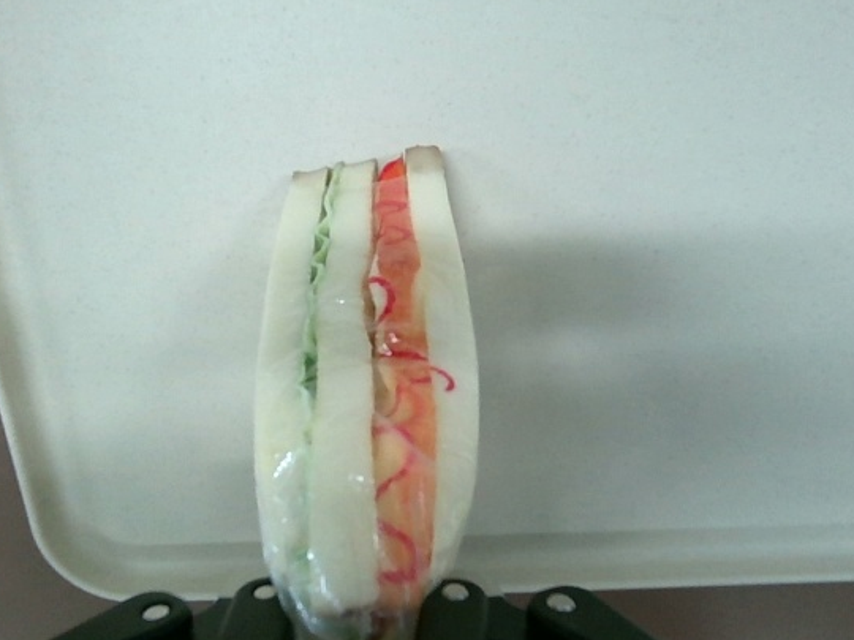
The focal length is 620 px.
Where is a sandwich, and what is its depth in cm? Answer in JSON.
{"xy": [370, 389], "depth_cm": 13.2}
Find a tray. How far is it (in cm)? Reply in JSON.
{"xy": [661, 150], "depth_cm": 19.8}
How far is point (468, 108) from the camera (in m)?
0.194
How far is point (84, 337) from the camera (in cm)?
21.6
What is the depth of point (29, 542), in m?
0.244
